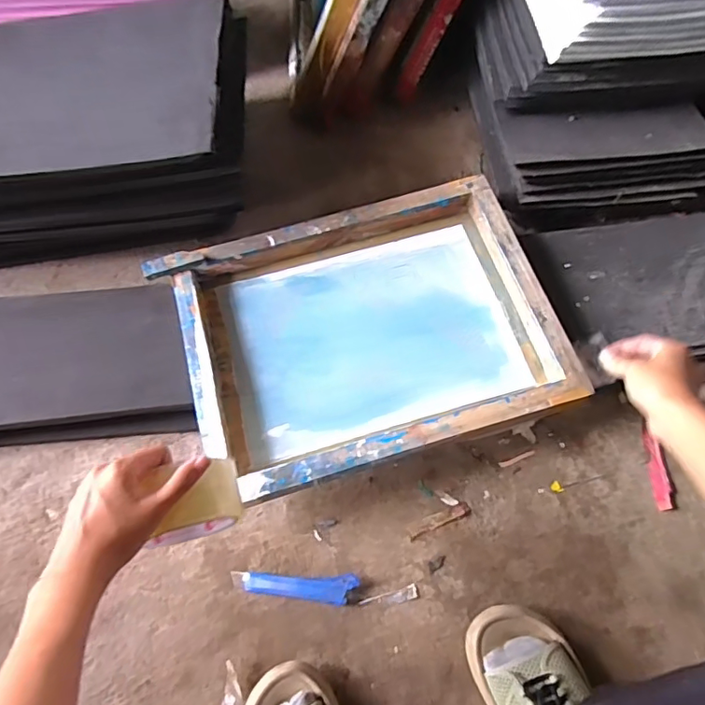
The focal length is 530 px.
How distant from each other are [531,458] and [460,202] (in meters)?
0.367

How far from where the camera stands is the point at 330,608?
23.70 inches

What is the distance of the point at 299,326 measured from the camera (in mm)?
702

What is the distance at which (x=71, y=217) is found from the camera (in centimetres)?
79.9

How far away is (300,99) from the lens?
36.88 inches

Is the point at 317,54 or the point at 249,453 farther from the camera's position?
the point at 317,54

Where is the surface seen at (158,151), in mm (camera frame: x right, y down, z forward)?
(-218, -226, 610)

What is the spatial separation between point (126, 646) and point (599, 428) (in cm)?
62.7

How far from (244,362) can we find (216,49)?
394 mm

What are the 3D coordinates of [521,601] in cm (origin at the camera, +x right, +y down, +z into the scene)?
(19.4, 28.6, 60.1)

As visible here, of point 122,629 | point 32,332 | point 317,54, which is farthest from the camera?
point 317,54

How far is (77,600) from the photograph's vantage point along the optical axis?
326mm

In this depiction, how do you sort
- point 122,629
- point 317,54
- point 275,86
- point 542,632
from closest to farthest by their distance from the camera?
point 542,632 < point 122,629 < point 317,54 < point 275,86

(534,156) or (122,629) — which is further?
(534,156)

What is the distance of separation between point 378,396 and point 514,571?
0.264 meters

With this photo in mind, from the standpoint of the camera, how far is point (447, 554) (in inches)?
24.74

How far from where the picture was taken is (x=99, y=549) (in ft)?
1.165

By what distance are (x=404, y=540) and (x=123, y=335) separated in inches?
18.12

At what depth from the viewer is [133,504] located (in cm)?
38.8

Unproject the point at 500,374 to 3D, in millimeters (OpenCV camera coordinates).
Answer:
(190, 29, 676)

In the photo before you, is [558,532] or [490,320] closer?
[558,532]

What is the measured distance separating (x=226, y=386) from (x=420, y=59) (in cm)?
64.2

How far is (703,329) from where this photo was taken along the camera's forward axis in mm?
678
